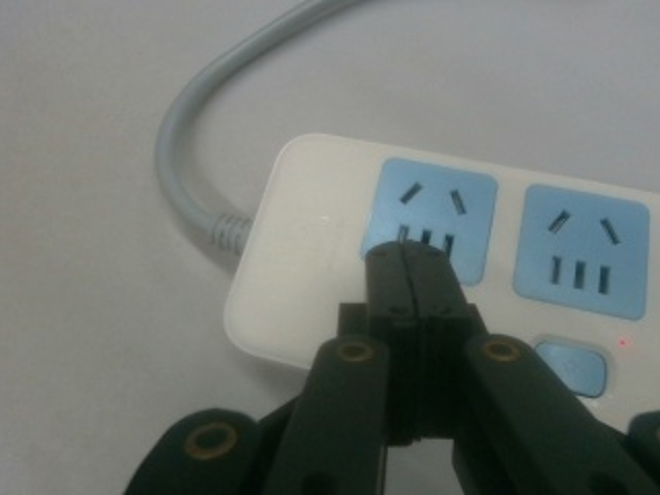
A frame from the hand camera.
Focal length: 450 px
between the power strip at 545,269 and the surface at 124,458 which is further from camera -> the surface at 124,458
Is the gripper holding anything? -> No, its jaws look closed with nothing held between them.
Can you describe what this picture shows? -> A black robot gripper is positioned over a white power strip with blue socket panels, a blue button and a grey cord, all on a plain pale surface.
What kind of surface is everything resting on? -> It is a plain, light grey surface.
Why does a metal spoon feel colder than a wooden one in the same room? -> Metal conducts heat away from your hand faster than wood does.
